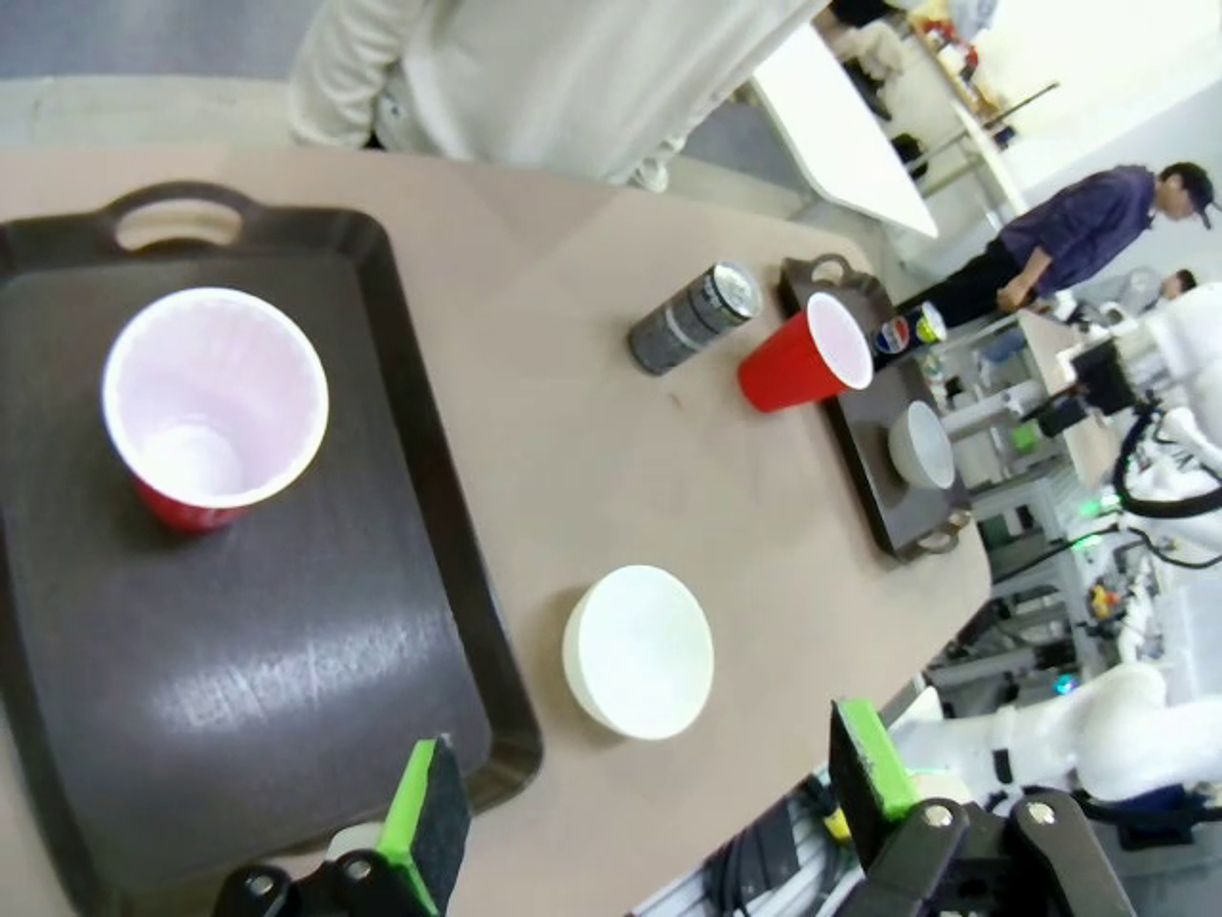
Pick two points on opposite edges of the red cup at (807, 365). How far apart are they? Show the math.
Actual size ≈ 8.0 cm
Endpoints: (776, 332), (835, 394)
Size in pixels = √((835 - 776)² + (394 - 332)²) = 86 px
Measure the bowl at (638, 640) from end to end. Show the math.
Actual size ≈ 11.1 cm
Endpoints: (638, 566), (638, 738)
Size in pixels = 738 - 566 = 172 px
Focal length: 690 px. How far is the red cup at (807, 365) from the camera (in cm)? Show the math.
Distance = focal length × actual size / size in pixels = 690 × 8.0 / 86 = 64.2 cm
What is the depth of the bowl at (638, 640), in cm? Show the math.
Distance = focal length × actual size / size in pixels = 690 × 11.1 / 172 = 44.5 cm
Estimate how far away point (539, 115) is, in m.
0.548
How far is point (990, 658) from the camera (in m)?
2.260
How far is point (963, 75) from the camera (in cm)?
317.4
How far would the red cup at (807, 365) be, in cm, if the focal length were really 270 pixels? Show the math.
Distance = focal length × actual size / size in pixels = 270 × 8.0 / 86 = 25.1 cm
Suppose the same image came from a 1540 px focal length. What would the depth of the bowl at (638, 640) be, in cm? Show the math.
Distance = focal length × actual size / size in pixels = 1540 × 11.1 / 172 = 99.4 cm
